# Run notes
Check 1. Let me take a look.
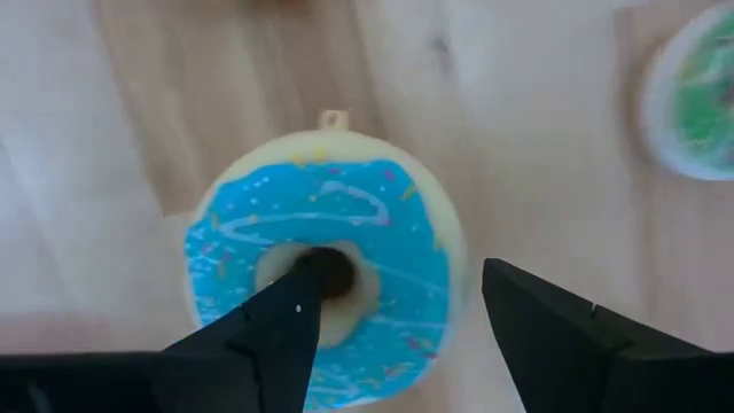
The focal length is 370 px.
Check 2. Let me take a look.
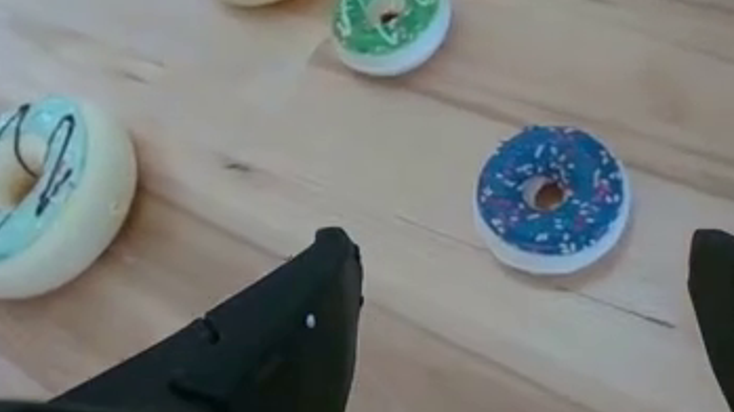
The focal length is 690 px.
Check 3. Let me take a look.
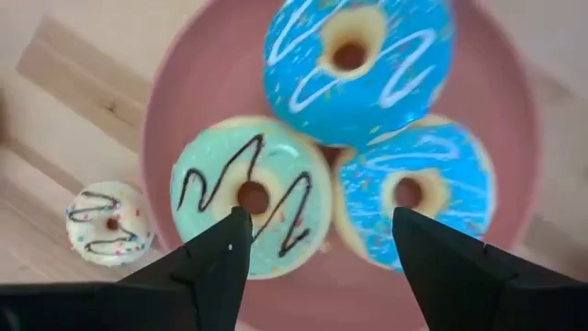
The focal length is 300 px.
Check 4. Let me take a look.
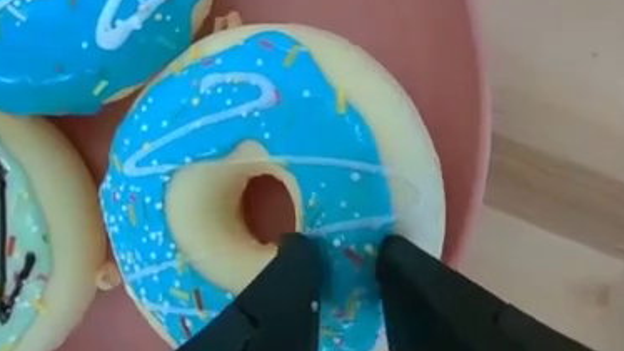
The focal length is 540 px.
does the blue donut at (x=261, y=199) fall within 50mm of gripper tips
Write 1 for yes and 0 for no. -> 1
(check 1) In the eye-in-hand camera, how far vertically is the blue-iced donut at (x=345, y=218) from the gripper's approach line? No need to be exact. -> 22mm up
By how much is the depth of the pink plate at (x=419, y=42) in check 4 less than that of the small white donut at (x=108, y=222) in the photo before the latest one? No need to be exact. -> 40mm
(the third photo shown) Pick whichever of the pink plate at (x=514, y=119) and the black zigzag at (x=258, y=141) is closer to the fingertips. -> the black zigzag
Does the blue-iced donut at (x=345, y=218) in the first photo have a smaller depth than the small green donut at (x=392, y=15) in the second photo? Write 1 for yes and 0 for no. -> 1
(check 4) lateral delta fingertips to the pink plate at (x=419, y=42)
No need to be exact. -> 19mm to the right
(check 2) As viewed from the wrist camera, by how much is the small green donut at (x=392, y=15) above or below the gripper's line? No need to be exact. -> 7mm up
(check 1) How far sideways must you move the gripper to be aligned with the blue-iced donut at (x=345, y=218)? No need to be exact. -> 16mm to the left
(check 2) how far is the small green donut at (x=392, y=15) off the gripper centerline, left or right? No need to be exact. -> 38mm to the left
